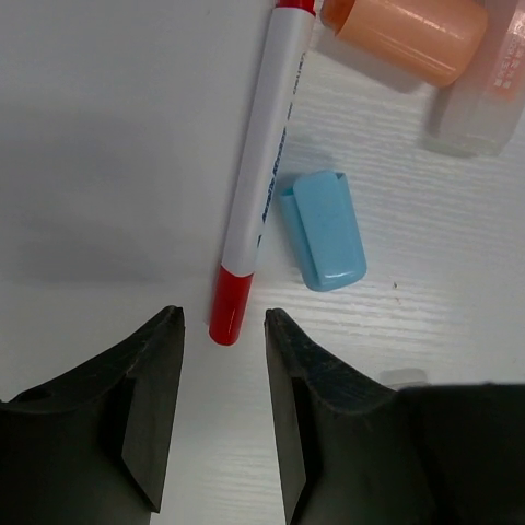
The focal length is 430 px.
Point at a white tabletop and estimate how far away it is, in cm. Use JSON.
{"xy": [50, 131], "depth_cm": 14.0}
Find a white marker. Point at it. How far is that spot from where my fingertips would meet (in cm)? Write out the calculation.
Where the fingertips would meet: pixel (222, 315), depth ≈ 14.9 cm
White marker: pixel (264, 164), depth ≈ 14.4 cm
Forward = object depth - fingertip depth = 14.4 - 14.9 = -0.5 cm
Right of the fingertips ≈ 1.4 cm
Down from the fingertips ≈ -5.1 cm
Straight-line distance = sqrt(forward^2 + right^2 + down^2) = sqrt((-0.5)^2 + 1.4^2 + (-5.1)^2) = 5.3 cm
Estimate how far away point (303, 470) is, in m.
0.062
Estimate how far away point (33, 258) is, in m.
0.156
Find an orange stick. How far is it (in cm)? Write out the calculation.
Position in the image: (406, 38)
Edges: (347, 43), (479, 43)
Span in pixels = 479 - 347 = 132 px
Physical span ≈ 3.8 cm
Distance from the camera = focal length * physical span / span in pixels = 430 * 3.8 / 132 = 12.4 cm
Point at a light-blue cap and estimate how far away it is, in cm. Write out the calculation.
Position in the image: (324, 230)
Edges: (288, 239), (357, 223)
Span in pixels = sqrt((357 - 288)^2 + (239 - 223)^2) = 71 px
Physical span ≈ 2.4 cm
Distance from the camera = focal length * physical span / span in pixels = 430 * 2.4 / 71 = 14.5 cm
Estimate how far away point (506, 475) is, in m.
0.030
